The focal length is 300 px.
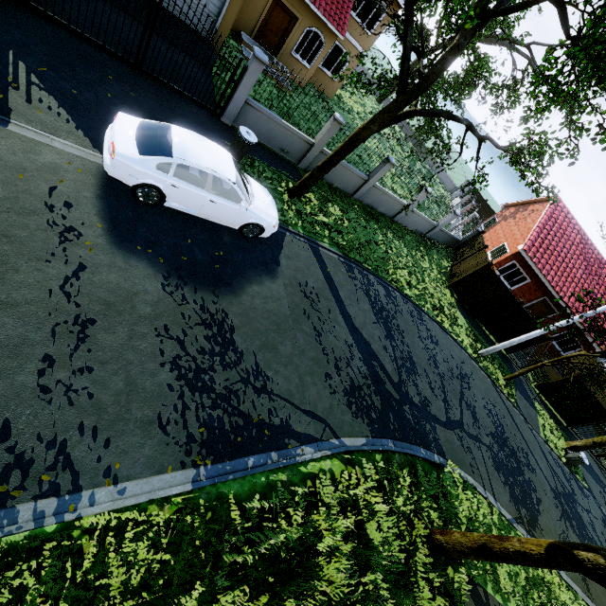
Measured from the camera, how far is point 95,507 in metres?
4.16

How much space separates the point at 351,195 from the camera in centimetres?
1572

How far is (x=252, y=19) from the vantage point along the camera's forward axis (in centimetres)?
1501

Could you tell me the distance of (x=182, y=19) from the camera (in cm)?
1159

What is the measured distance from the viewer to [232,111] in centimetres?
1071

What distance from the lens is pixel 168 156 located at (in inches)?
282

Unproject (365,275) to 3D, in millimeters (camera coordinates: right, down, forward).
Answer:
(2635, -1169, 12680)

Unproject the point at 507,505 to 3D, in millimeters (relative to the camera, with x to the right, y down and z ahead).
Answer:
(7506, 7402, 11094)

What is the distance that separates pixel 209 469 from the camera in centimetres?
532

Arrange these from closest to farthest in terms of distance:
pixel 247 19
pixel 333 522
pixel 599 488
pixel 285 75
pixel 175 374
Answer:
pixel 175 374, pixel 333 522, pixel 247 19, pixel 285 75, pixel 599 488

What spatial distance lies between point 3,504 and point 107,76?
9.87m

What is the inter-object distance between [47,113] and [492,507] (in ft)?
55.4

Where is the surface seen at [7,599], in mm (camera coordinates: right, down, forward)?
(-3227, 3238, 3305)

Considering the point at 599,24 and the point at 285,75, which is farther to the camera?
the point at 285,75

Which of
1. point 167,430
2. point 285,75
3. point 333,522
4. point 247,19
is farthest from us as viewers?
point 285,75

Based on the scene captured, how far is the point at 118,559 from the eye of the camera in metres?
4.04

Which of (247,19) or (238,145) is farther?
(247,19)

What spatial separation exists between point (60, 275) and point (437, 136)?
118ft

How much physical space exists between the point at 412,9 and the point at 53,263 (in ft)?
35.3

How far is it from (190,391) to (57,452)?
204 centimetres

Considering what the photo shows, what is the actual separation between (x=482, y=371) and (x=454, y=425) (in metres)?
5.99

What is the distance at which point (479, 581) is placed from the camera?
8.16 metres

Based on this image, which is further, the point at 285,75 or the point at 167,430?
the point at 285,75
